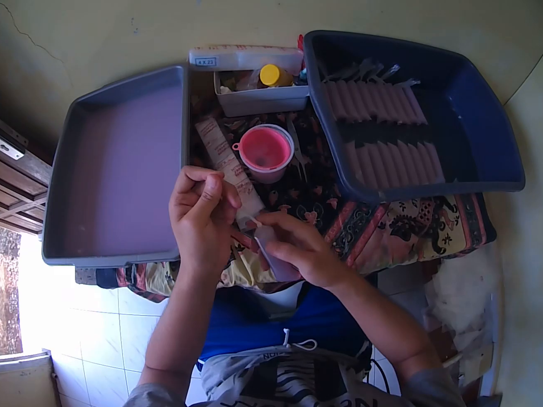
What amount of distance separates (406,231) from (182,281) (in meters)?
0.413

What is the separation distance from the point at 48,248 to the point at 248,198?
1.277 feet

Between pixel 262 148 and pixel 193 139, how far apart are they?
16.2 cm

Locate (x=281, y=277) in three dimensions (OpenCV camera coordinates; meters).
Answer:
(0.016, 0.108, 0.360)

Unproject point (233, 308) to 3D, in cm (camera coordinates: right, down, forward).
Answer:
(-9.5, 27.2, 61.2)

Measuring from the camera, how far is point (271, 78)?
450 mm

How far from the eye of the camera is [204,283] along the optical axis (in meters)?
0.278

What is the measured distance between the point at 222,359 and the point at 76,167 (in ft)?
1.648

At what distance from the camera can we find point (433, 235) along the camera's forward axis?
1.478ft

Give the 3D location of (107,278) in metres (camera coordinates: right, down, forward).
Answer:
(-0.325, 0.151, 0.415)

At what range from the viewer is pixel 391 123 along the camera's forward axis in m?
0.518

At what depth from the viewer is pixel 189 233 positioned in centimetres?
24.8

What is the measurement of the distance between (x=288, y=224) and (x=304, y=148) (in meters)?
0.242

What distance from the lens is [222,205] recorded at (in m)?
0.268

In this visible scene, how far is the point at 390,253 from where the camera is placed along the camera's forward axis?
43.8 centimetres

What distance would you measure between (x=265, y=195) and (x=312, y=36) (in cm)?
33.4

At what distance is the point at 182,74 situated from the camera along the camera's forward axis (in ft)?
1.393

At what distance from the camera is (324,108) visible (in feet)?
1.204
